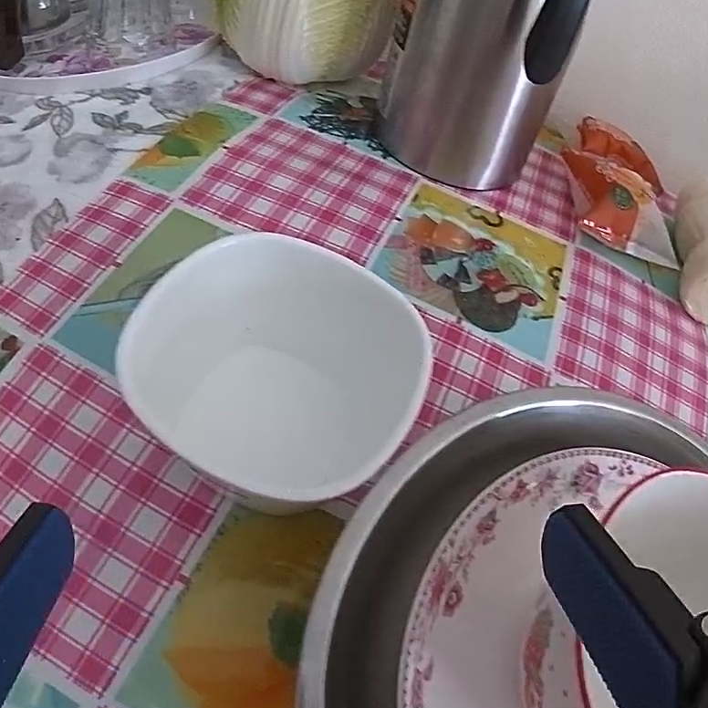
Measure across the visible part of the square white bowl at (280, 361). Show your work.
Real size ≈ 11.2 cm
Opposite edges: (155, 284), (398, 447)
Size in the image = √((398 - 155)² + (447 - 284)²) = 293 px
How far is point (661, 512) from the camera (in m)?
0.161
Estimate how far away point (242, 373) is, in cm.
26.8
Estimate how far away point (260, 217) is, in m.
0.335
